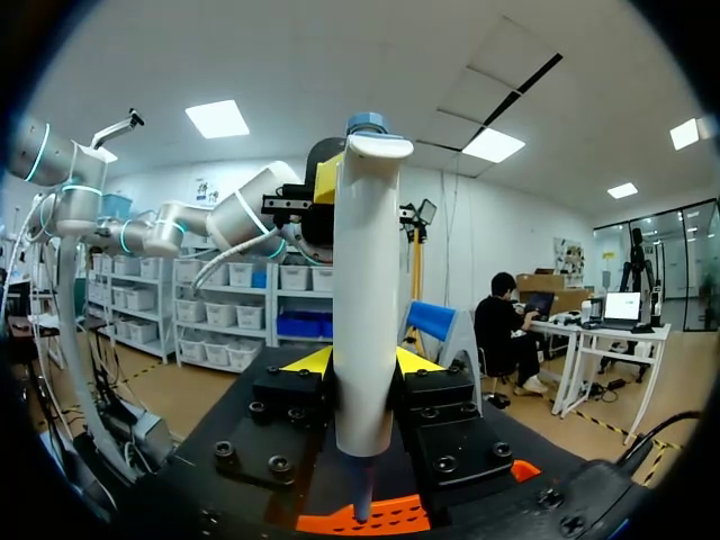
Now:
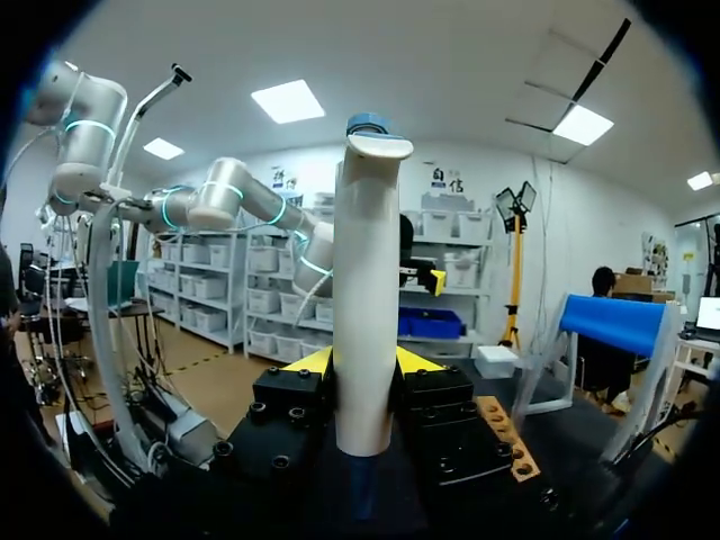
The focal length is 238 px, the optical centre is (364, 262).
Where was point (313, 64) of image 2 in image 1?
[244, 86]
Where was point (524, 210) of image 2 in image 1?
[424, 224]
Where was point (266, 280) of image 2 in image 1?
[190, 291]
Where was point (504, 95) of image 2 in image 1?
[416, 120]
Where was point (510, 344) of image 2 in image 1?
[413, 341]
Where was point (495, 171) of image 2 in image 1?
[402, 187]
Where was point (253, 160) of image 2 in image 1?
[181, 171]
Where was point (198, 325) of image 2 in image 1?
[132, 337]
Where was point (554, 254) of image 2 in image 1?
[457, 260]
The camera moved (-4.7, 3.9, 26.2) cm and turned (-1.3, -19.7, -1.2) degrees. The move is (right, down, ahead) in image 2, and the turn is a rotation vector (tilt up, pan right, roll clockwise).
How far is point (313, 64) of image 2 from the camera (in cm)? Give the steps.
In image 1: (244, 86)
Lens distortion: too large to triangulate
Estimated depth ≈ 139.8 cm
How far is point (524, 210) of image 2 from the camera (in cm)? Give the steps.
In image 1: (424, 224)
Lens distortion: too large to triangulate
Estimated depth ≈ 164.0 cm
